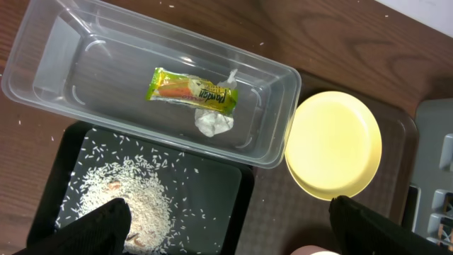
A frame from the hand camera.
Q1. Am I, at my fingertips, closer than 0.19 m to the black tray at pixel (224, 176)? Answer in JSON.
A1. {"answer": false}

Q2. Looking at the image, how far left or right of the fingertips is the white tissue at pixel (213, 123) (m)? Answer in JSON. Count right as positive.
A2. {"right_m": -0.022}

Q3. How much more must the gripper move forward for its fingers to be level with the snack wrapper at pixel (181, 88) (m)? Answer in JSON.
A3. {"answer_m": 0.259}

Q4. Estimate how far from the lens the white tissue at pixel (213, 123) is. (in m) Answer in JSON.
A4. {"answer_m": 0.342}

